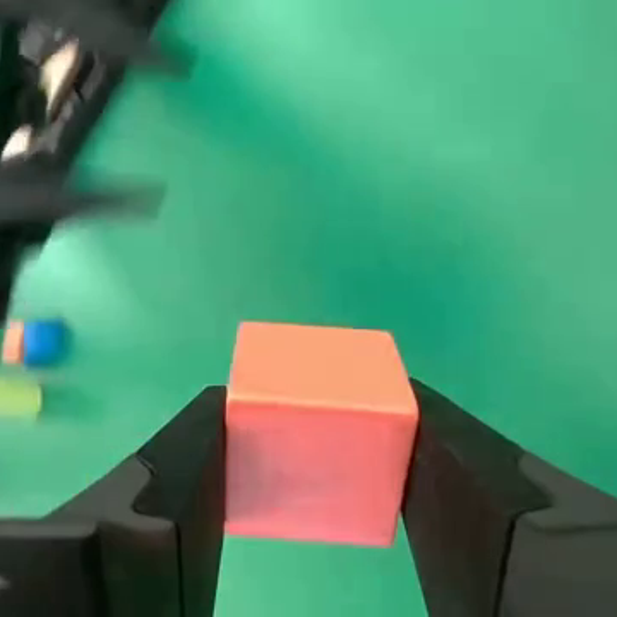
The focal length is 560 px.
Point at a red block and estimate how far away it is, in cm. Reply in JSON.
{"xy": [321, 434], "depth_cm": 8.6}
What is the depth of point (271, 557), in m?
0.26
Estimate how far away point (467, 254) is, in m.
0.22
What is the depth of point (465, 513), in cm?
6.9
